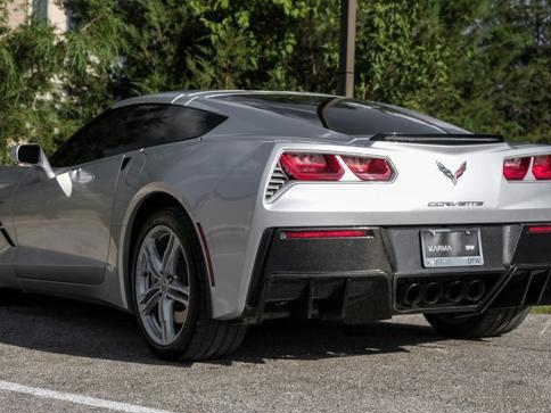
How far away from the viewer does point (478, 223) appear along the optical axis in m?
5.51

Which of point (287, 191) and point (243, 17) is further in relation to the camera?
point (243, 17)

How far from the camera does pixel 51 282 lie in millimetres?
6833

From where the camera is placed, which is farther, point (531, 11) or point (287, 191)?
point (531, 11)

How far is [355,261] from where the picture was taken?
5.20 meters

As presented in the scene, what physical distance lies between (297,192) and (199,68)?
8.05 m

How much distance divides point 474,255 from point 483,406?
981 millimetres

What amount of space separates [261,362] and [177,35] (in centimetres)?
782

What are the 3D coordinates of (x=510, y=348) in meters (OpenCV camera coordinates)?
(1.29, 0.78, 6.28)

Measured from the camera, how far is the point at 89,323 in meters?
7.04

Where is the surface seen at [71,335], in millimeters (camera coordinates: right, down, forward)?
(-1181, 744, 6576)

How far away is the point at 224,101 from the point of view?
6106 mm

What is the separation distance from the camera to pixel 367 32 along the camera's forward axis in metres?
13.6

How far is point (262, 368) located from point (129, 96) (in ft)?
25.9

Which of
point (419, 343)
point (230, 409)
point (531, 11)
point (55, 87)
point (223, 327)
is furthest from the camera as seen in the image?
point (531, 11)

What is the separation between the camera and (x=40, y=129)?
1157 cm

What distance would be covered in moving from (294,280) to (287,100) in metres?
1.46

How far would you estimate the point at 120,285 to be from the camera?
6096 millimetres

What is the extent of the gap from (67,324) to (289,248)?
2365 millimetres

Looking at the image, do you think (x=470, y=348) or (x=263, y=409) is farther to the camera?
(x=470, y=348)

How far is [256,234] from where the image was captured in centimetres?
508

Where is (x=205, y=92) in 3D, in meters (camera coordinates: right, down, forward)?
(-0.39, -0.64, 6.41)

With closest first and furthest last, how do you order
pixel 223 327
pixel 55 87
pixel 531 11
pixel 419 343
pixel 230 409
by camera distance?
pixel 230 409
pixel 223 327
pixel 419 343
pixel 55 87
pixel 531 11
